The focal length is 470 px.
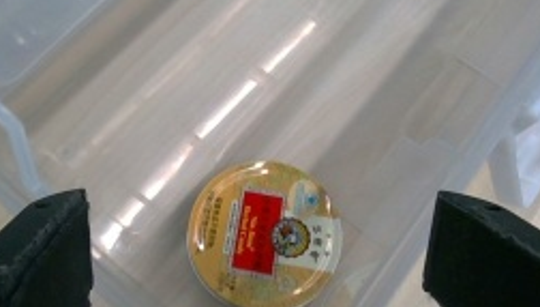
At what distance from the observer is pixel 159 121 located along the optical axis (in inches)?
10.03

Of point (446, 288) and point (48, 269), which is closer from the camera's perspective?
point (48, 269)

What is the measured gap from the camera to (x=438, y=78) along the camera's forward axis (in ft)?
0.931

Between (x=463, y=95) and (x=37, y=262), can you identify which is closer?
(x=37, y=262)

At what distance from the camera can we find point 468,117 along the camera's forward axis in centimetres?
27.5

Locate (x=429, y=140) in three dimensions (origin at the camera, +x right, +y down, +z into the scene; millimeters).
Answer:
(86, -6, 267)

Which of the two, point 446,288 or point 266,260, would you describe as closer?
point 446,288

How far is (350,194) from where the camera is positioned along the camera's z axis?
24.9cm

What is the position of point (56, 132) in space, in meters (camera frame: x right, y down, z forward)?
(-0.117, -0.012, 0.246)

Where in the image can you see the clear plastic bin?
(31, 28)

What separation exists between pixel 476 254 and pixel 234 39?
0.718ft

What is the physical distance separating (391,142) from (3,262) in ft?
0.745

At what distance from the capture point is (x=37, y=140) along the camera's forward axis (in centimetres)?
24.4

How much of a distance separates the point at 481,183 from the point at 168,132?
17.0cm

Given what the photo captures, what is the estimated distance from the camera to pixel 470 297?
0.291ft

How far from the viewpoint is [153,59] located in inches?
10.63

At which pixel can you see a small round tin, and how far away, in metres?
(264,235), 0.208 metres

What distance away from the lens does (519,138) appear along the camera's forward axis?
0.566 ft

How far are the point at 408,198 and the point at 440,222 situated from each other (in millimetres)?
159
